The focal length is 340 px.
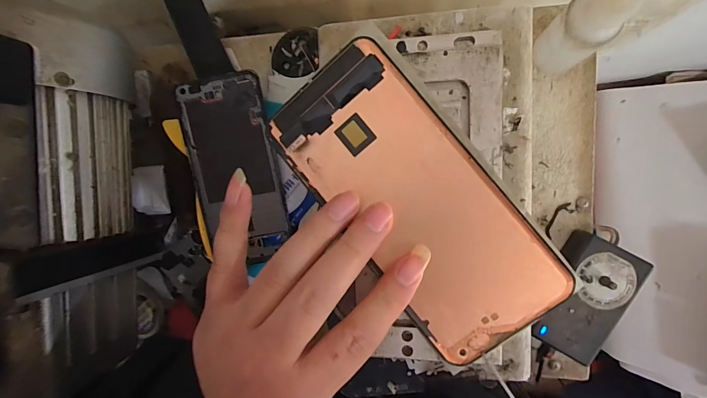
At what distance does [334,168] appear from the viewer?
179mm

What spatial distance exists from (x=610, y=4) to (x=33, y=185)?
362 mm

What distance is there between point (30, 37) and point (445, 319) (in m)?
0.31

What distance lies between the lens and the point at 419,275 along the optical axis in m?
0.17

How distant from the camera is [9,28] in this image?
0.22 metres

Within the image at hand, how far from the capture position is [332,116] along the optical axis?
17.8 centimetres

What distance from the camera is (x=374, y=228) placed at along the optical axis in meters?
0.16

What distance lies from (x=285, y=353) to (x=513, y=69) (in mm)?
206

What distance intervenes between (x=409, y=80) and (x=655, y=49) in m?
0.74

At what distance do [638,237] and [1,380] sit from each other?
926mm

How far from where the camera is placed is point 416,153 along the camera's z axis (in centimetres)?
17.4

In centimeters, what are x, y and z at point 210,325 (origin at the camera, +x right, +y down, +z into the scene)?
(-7.4, 6.6, 17.9)

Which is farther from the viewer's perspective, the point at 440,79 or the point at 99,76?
the point at 99,76

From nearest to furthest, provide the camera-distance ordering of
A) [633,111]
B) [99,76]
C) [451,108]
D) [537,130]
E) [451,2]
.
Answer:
[451,108], [99,76], [537,130], [451,2], [633,111]

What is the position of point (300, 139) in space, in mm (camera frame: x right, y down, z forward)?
(-27, -30, 172)

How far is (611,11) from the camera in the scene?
0.627 ft

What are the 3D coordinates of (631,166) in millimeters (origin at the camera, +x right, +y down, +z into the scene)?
(558, -65, 693)

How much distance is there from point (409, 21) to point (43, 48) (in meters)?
0.24

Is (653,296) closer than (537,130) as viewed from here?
No

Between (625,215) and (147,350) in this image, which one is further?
(625,215)

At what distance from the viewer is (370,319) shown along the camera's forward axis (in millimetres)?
164

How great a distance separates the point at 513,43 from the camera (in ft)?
0.69

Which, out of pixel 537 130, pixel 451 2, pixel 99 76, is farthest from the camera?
pixel 451 2
